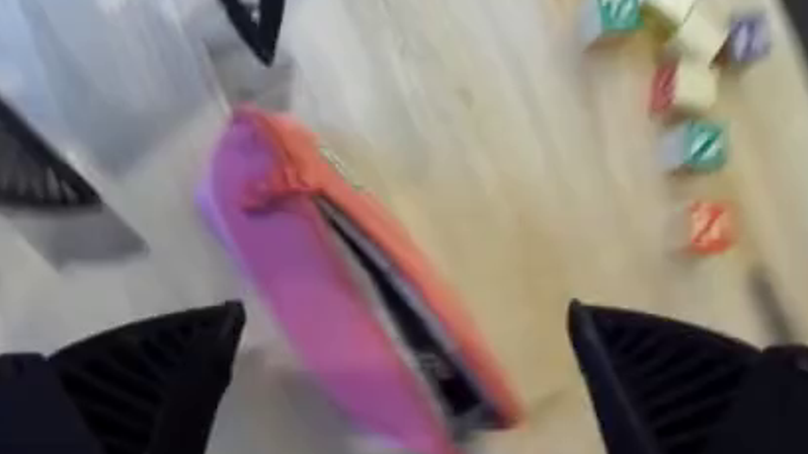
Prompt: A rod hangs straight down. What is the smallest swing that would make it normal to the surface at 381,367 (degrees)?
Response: approximately 52 degrees

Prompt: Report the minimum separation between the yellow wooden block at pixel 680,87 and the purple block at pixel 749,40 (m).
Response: approximately 0.020 meters

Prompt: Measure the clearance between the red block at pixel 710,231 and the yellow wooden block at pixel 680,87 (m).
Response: approximately 0.061 meters

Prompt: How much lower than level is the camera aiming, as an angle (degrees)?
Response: approximately 73 degrees

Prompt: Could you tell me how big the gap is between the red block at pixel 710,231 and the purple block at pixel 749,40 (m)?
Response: approximately 0.102 meters

